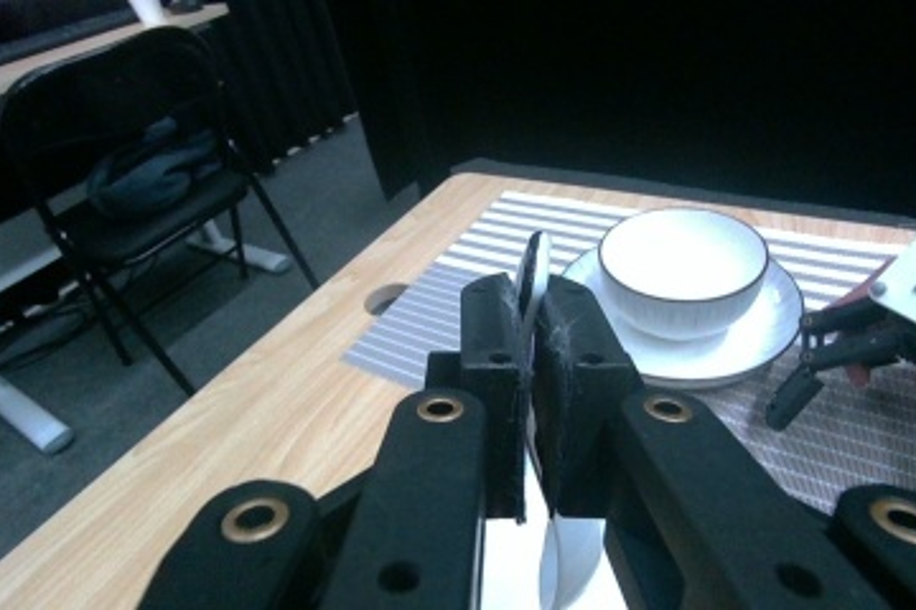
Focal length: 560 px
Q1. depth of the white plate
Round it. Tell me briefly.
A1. Around 40 cm.

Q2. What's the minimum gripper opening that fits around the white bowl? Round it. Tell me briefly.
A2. Looks like 11 cm.

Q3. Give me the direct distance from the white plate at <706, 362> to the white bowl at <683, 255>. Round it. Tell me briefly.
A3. approx 9 cm

